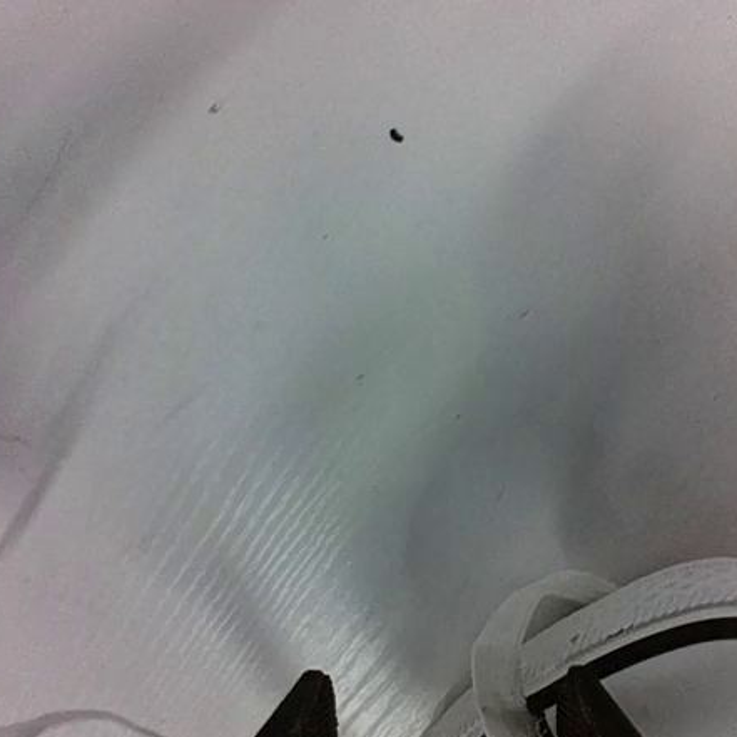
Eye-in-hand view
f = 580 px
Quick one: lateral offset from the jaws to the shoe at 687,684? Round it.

From here, 5 cm to the right.

